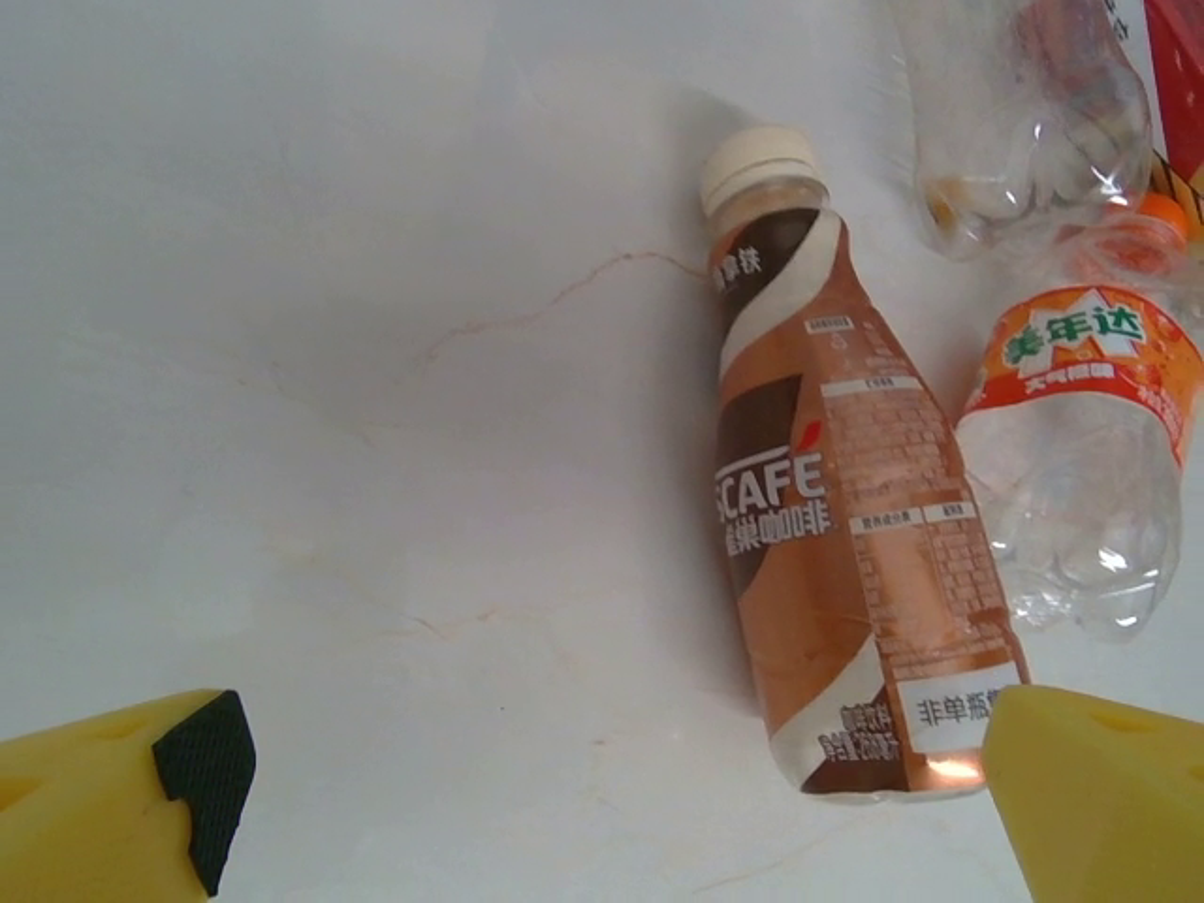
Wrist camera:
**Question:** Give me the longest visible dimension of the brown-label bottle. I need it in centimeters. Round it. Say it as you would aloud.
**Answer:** Thirteen centimetres.

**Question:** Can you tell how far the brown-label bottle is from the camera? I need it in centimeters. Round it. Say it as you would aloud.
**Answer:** Fifteen centimetres.

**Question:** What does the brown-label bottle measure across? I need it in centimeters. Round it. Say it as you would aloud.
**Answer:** Five centimetres.

